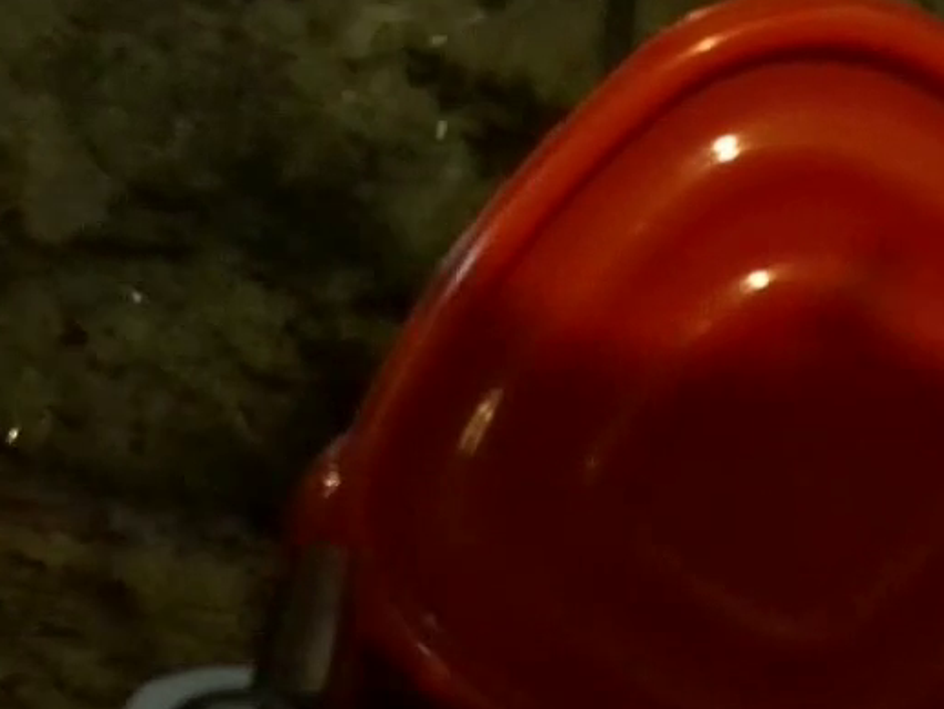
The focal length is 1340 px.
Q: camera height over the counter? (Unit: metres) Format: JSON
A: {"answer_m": 0.237}
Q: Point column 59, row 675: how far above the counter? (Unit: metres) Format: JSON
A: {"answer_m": 0.000}
